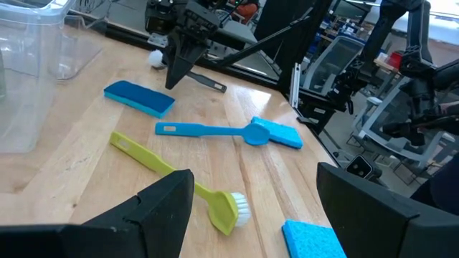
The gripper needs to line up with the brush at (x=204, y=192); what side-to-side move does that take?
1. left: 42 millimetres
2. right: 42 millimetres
1
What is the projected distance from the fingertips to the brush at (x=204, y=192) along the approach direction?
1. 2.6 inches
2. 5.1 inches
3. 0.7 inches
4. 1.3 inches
2
